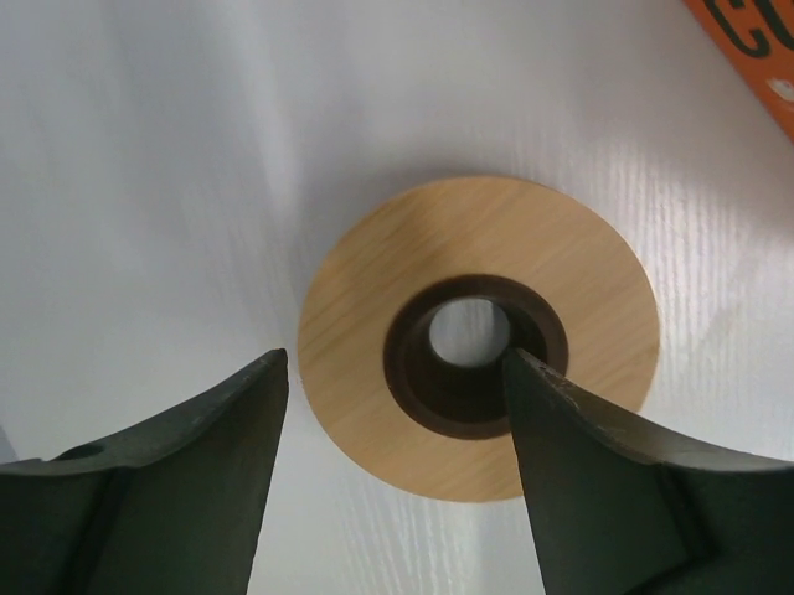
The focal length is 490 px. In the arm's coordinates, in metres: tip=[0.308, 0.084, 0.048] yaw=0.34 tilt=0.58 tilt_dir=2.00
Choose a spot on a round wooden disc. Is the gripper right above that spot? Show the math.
Round wooden disc: at (516, 229)
Spot straight below the gripper: (398, 340)
Error right in the image ≈ 0.037 m
Error up in the image ≈ 0.038 m
Image right, in the arm's axes = (cos(yaw), sin(yaw)) = (cos(0.34), sin(0.34)) = (0.943, 0.333)
Image up, in the arm's axes = (-sin(yaw), cos(yaw)) = (-0.333, 0.943)
Move = error right * image right + error up * image up = 0.037 * (0.943, 0.333) + 0.038 * (-0.333, 0.943) = (0.022, 0.048) m
New position = tip + move = (0.308, 0.084) + (0.022, 0.048) = (0.330, 0.132) m
Distance to move = sqrt(0.022^2 + 0.048^2) = 0.053 m
Lined up (within 0.02 m)? 0.053 >= 0.02, so no
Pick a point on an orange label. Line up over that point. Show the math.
Orange label: at (753, 30)
Spot straight below the gripper: (398, 340)
Error right in the image ≈ 0.095 m
Error up in the image ≈ 0.092 m
Image right, in the arm's axes = (cos(yaw), sin(yaw)) = (cos(0.34), sin(0.34)) = (0.943, 0.333)
Image up, in the arm's axes = (-sin(yaw), cos(yaw)) = (-0.333, 0.943)
Move = error right * image right + error up * image up = 0.095 * (0.943, 0.333) + 0.092 * (-0.333, 0.943) = (0.059, 0.118) m
New position = tip + move = (0.308, 0.084) + (0.059, 0.118) = (0.367, 0.202) m
Distance to move = sqrt(0.059^2 + 0.118^2) = 0.132 m
Lined up already (within 0.02 m)? 0.132 >= 0.02, so no
